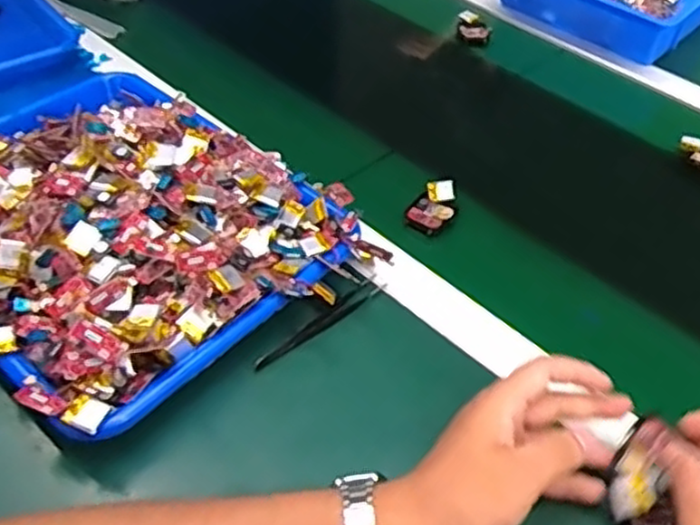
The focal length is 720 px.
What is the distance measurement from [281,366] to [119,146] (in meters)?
0.210

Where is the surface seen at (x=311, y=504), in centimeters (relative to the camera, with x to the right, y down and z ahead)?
(-1.9, 12.3, 38.4)

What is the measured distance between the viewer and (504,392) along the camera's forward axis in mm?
403

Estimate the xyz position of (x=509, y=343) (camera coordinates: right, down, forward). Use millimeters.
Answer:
(116, 59, 517)

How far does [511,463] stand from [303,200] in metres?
0.283

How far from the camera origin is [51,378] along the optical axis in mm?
470

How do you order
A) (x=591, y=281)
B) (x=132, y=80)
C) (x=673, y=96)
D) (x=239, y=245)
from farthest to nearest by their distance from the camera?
(x=591, y=281), (x=673, y=96), (x=132, y=80), (x=239, y=245)

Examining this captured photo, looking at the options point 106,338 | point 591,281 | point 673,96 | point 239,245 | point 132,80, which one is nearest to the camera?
point 106,338

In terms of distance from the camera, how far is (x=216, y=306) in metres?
0.498

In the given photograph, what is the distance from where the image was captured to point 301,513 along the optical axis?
37.9 centimetres

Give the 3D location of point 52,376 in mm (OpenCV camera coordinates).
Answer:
(-179, 68, 468)

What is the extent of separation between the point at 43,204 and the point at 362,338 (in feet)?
0.792

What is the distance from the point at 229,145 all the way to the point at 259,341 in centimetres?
18.6

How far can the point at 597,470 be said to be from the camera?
1.402 ft

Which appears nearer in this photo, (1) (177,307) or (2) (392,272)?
(1) (177,307)

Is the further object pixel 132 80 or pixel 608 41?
pixel 608 41

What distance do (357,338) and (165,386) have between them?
0.137 meters

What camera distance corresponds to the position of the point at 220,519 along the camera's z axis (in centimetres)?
37.7

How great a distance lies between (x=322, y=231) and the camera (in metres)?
0.557

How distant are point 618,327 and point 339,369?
2.987ft

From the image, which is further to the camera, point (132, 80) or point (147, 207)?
point (132, 80)

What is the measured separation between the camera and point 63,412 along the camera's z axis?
0.449 m

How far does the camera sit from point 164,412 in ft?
1.583
